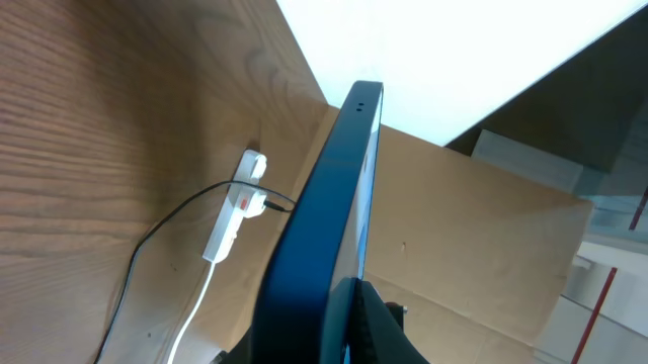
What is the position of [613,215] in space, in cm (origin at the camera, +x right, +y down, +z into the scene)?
(241.9, 28.2, 274.3)

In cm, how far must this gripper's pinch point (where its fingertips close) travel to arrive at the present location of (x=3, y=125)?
24.1

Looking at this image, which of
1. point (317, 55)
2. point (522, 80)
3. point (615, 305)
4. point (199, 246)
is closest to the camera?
point (522, 80)

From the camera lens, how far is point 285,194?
0.938 meters

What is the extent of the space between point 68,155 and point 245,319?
888 millimetres

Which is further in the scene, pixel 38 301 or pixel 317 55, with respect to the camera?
pixel 317 55

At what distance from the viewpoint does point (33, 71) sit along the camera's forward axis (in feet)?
0.689

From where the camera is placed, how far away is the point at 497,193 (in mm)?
892

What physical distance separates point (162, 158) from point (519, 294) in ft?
3.016

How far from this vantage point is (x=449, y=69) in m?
0.450

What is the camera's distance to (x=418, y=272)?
0.925m

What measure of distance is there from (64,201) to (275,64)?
0.375 meters

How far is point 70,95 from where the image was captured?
23.8cm

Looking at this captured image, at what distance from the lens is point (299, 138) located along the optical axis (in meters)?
0.856

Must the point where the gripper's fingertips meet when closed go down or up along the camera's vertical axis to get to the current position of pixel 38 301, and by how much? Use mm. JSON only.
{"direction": "down", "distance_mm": 70}

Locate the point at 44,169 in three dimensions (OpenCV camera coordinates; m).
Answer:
(-0.209, -0.010, 0.241)

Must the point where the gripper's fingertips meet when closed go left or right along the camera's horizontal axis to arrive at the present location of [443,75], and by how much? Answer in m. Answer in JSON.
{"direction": "right", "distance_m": 0.173}

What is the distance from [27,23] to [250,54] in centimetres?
28.3

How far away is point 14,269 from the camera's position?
0.821 feet

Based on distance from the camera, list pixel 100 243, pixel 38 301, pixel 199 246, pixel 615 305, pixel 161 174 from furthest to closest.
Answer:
pixel 615 305, pixel 199 246, pixel 161 174, pixel 100 243, pixel 38 301

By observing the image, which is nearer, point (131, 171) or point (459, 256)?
point (131, 171)

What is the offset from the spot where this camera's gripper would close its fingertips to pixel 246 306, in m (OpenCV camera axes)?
(-0.249, 0.357, 0.934)

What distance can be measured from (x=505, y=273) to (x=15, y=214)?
0.979m

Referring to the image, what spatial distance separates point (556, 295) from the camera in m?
0.849

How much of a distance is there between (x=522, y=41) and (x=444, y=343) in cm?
82.8

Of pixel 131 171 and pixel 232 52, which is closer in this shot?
pixel 131 171

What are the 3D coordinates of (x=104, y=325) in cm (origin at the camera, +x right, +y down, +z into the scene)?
(-26.3, 17.0, 38.6)
